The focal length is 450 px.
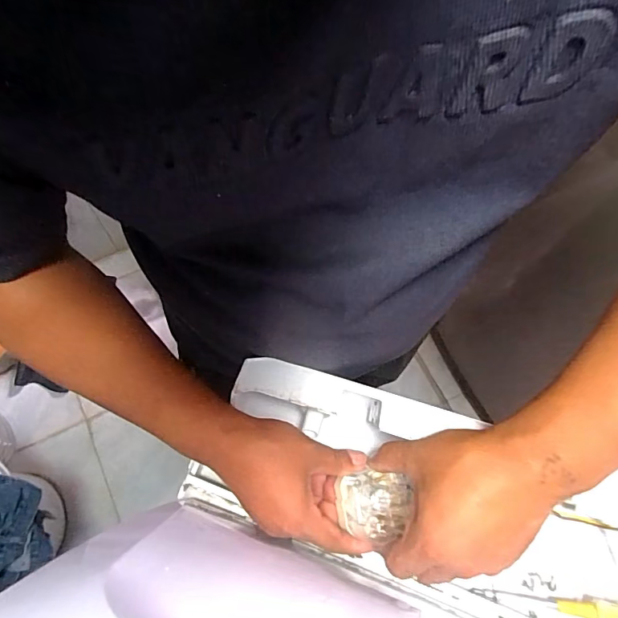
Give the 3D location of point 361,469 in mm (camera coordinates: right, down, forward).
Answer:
(43, 139, 380)

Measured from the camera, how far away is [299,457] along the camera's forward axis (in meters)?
0.346

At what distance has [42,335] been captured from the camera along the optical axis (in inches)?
11.76

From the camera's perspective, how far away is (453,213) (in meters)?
0.257

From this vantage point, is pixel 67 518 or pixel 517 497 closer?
pixel 517 497

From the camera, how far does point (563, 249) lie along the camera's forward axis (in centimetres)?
83.7

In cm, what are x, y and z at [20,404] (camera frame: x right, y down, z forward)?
(-78.6, 25.9, 112.7)

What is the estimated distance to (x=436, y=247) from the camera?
266 millimetres

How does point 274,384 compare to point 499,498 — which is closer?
point 499,498

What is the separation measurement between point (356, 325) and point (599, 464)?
0.156 metres

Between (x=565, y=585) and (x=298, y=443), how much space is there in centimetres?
29.3

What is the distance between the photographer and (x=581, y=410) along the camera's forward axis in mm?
263

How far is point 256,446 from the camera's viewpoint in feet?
1.110

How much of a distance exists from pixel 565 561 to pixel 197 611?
34.1cm

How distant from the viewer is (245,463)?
333 mm

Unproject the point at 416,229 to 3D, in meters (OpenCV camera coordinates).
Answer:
(0.058, -0.042, 0.262)

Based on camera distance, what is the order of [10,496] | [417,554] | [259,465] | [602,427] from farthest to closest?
[10,496]
[259,465]
[417,554]
[602,427]

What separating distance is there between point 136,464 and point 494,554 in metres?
1.035

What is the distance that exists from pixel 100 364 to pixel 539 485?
293 millimetres

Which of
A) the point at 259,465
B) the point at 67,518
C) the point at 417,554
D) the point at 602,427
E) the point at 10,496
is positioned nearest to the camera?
the point at 602,427

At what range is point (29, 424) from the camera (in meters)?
1.111

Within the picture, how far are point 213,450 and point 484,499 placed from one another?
0.190 m

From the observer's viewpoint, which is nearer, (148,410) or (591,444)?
(591,444)
